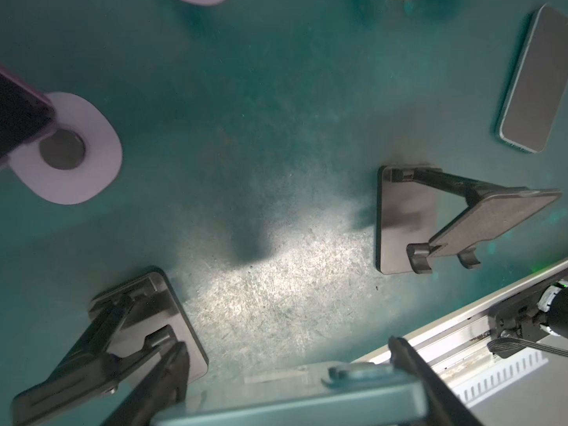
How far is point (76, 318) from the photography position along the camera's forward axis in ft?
0.796

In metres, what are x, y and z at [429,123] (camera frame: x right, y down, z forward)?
(0.161, -0.093, 0.290)

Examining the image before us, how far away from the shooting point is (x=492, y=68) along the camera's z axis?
297mm

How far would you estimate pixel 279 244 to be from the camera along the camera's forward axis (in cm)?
27.3

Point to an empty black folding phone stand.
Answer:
(140, 328)

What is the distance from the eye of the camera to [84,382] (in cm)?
14.4

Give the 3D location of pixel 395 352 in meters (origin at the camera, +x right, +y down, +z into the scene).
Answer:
(0.038, 0.045, 0.091)

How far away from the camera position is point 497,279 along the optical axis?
0.341 metres

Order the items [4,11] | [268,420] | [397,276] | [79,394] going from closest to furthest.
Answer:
[268,420] → [79,394] → [4,11] → [397,276]

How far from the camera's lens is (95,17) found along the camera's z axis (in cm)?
21.3

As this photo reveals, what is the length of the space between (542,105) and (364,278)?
0.949ft

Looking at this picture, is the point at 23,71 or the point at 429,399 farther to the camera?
the point at 23,71

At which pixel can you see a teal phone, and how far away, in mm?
(287, 406), 64 mm

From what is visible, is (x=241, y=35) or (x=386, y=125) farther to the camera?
(x=386, y=125)

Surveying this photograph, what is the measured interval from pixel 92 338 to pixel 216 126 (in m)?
0.179

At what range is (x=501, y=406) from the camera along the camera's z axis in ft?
1.220

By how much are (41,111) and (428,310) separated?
40.1 cm

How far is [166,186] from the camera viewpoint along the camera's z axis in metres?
0.243

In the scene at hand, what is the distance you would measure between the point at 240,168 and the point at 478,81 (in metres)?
0.284
